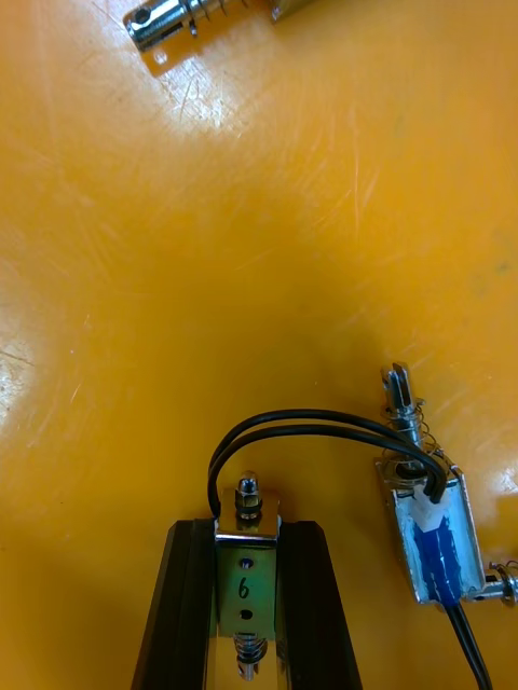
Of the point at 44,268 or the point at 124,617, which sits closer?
the point at 44,268

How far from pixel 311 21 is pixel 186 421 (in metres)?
0.083

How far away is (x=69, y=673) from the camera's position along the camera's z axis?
4.57 inches

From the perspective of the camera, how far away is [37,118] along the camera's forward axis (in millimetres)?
79

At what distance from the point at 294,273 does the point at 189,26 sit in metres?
0.048

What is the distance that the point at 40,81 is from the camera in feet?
0.254

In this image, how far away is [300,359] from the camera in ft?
0.302

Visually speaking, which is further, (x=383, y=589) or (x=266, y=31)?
(x=383, y=589)

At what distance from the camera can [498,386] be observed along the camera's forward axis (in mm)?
94

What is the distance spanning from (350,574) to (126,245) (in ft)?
0.318

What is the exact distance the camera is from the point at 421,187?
0.271 ft

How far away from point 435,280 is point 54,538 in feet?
0.355

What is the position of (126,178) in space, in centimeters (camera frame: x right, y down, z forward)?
(-2.4, -3.0, 8.2)

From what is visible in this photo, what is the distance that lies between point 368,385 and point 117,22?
3.37 inches

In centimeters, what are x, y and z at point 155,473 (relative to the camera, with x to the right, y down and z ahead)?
(-2.2, 3.3, 10.0)

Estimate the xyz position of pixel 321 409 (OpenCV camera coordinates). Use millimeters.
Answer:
(16, 17, 95)

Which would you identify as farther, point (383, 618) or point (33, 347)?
point (383, 618)

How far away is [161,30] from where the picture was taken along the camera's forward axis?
68mm

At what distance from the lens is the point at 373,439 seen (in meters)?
0.088

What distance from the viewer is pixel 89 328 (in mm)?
90

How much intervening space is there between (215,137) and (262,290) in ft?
0.101
